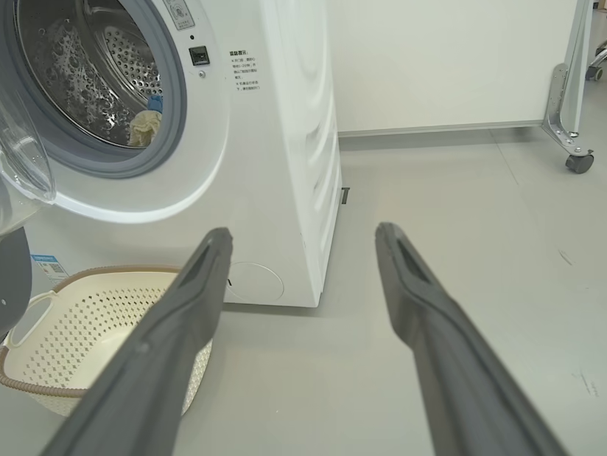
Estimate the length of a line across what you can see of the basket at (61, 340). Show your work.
Actual span: about 22.2 cm
Edges: (22, 391), (120, 266)
Span in the image = sqrt((120 - 22)^2 + (391 - 266)^2) = 159 px
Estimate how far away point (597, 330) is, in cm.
54.4
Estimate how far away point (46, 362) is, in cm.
57.4
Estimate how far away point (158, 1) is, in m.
0.41
